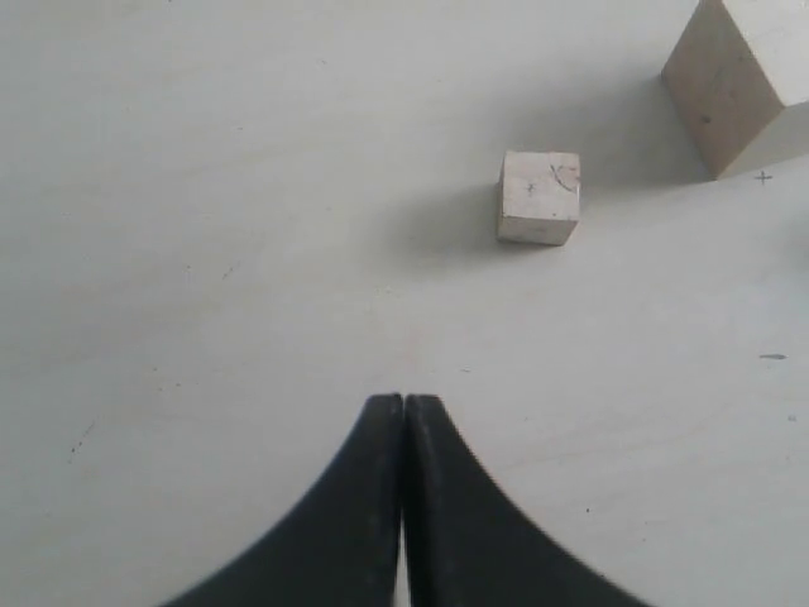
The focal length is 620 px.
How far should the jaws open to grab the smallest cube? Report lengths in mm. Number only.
40
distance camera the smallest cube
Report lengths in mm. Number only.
329
